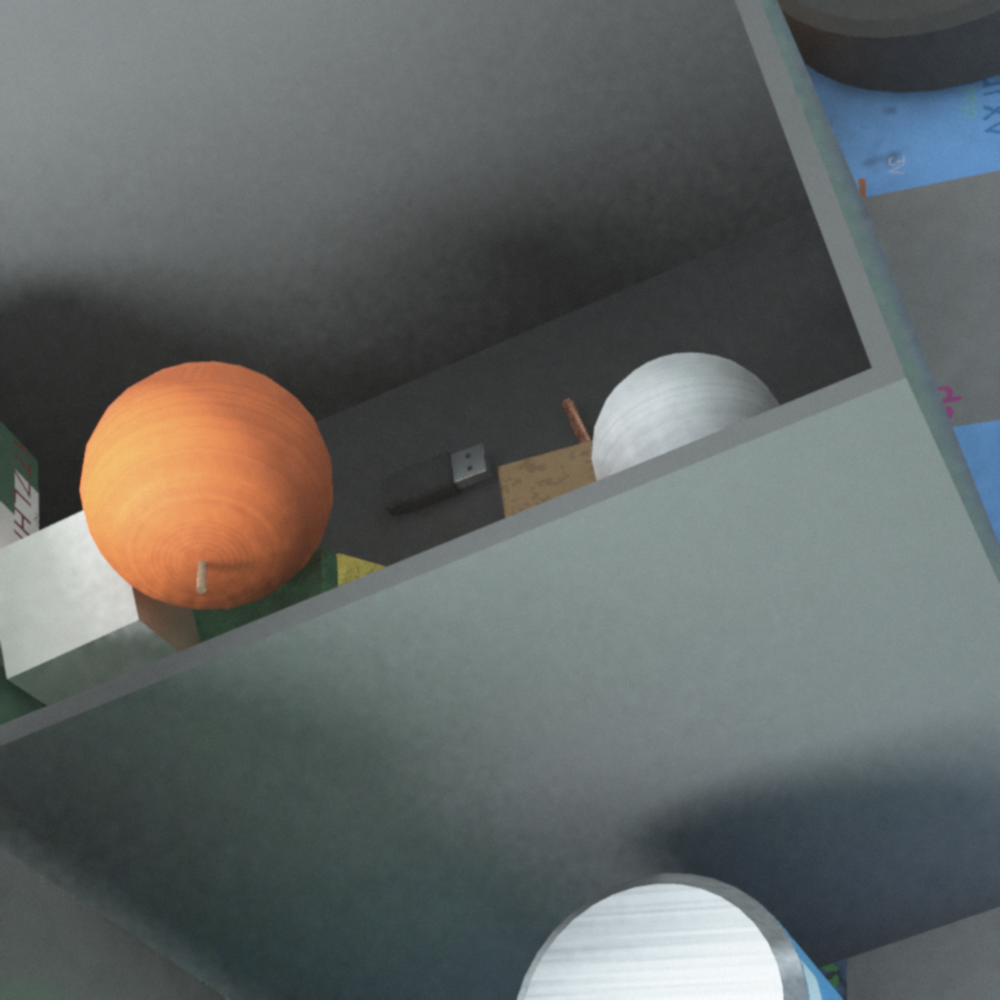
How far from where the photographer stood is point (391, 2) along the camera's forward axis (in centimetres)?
58.8

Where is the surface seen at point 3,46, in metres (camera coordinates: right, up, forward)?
(-0.142, 0.130, 0.578)

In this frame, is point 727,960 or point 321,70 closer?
point 727,960

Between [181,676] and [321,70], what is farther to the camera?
[321,70]

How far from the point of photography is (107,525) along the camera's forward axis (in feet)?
1.77

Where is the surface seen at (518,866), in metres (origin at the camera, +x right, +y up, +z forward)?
(0.004, -0.085, 0.470)

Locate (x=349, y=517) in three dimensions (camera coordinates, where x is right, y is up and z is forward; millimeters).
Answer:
(-51, -6, 692)

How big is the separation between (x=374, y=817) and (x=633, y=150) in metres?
0.28

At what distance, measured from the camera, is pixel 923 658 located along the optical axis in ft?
1.40

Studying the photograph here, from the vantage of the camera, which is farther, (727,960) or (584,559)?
(727,960)

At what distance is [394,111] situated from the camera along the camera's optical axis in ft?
2.03

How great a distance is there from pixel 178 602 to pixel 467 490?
148mm

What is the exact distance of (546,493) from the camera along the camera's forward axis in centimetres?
61.6

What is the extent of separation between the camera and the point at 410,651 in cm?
39.6

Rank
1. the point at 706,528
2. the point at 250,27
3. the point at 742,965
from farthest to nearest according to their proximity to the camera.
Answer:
the point at 250,27 → the point at 742,965 → the point at 706,528

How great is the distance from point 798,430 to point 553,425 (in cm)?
31.7

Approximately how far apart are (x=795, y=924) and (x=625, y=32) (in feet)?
0.88

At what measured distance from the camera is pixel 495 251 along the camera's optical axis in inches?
26.46

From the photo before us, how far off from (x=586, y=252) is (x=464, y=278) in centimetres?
4.2

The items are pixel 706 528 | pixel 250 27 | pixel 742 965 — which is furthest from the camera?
pixel 250 27

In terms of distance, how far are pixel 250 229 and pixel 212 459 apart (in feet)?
0.46

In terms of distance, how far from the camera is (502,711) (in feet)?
1.37

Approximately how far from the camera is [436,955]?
0.50 meters
